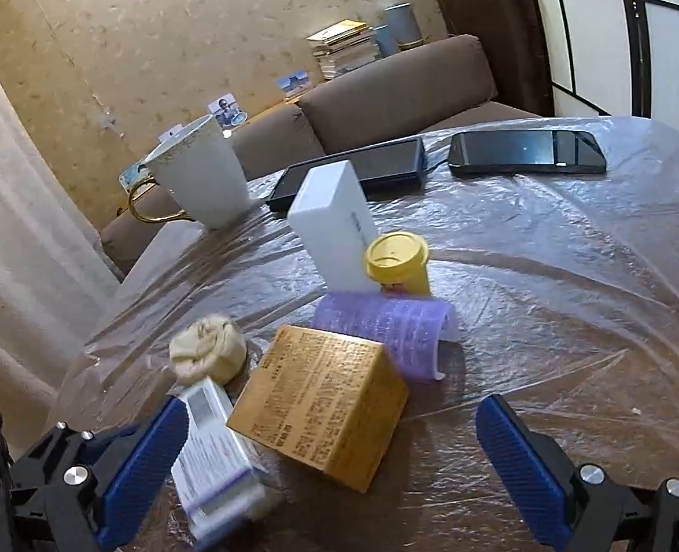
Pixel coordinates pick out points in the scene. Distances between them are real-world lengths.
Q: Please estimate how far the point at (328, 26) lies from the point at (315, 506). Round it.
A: 175 centimeters
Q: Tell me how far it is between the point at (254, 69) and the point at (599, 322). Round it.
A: 160 centimeters
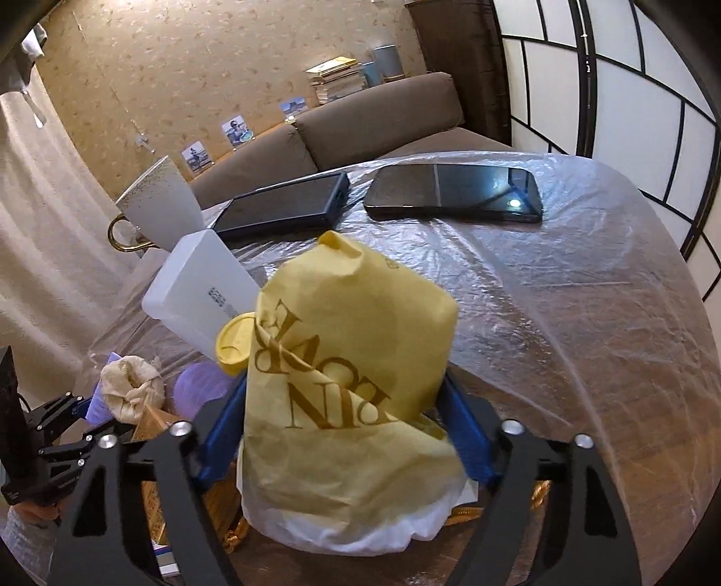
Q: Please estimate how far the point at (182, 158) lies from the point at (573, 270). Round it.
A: 157 centimeters
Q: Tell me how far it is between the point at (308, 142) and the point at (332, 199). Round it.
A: 113 centimeters
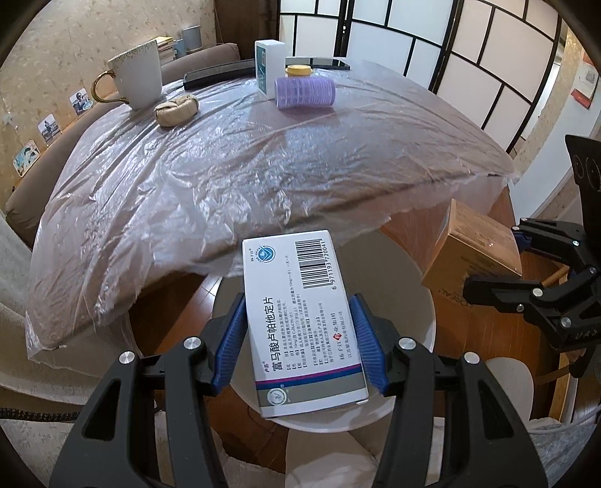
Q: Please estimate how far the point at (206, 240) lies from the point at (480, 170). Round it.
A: 30 centimeters
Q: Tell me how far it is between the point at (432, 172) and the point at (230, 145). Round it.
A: 20 centimeters
